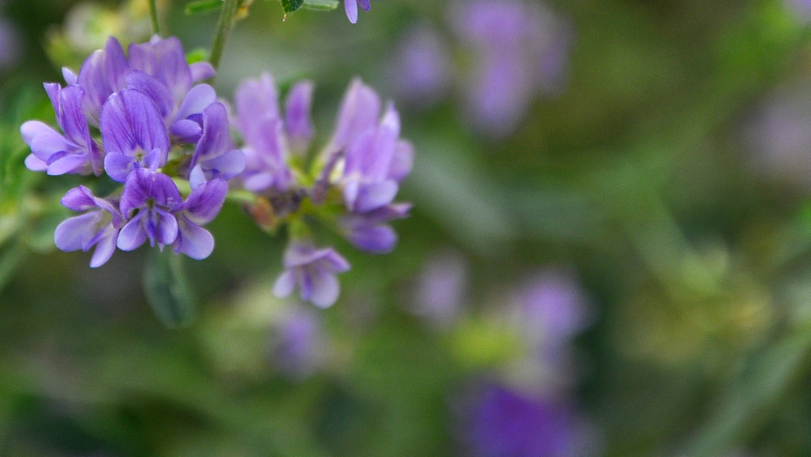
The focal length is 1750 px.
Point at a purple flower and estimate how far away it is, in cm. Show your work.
Pixel: (139, 151)
Edge pixels: (114, 38), (152, 242)
Apparent size = √((152 − 114)² + (242 − 38)²) = 208 px
True size ≈ 2.2 cm
Distance from the camera = focal length × true size ÷ apparent size = 1750 × 2.2 ÷ 208 = 18.5 cm
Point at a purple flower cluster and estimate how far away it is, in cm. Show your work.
Pixel: (325, 175)
Edge pixels: (298, 84), (335, 299)
Apparent size = √((335 − 298)² + (299 − 84)²) = 218 px
True size ≈ 2.5 cm
Distance from the camera = focal length × true size ÷ apparent size = 1750 × 2.5 ÷ 218 = 20.1 cm
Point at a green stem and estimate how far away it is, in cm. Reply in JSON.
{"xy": [228, 18], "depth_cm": 18.4}
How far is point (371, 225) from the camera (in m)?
0.198
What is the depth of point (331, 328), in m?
0.290
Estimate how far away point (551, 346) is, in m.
0.323
